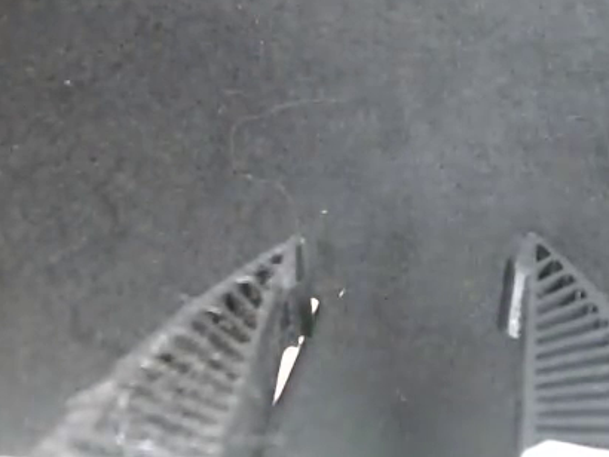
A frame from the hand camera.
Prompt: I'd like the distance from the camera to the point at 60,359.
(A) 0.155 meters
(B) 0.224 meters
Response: A

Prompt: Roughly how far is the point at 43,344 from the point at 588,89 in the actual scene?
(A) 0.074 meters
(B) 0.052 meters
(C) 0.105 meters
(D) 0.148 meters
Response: D

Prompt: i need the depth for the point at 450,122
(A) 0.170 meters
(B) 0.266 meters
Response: A

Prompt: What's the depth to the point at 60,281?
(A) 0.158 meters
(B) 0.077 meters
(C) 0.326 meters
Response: A

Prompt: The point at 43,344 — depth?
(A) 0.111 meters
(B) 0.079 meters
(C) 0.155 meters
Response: C

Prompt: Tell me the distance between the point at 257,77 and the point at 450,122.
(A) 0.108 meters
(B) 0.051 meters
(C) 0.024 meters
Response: B

